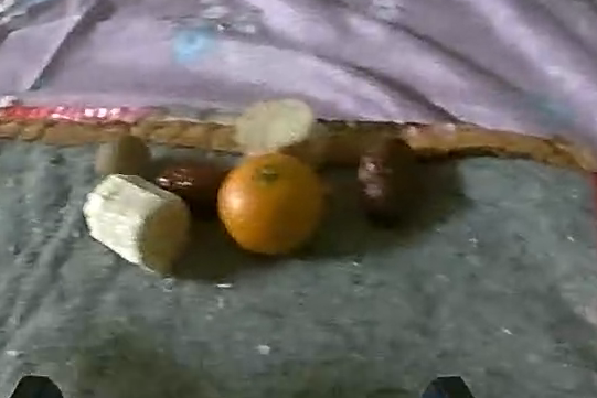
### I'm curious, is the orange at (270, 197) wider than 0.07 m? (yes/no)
No.

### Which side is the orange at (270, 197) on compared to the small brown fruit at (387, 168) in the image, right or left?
Left.

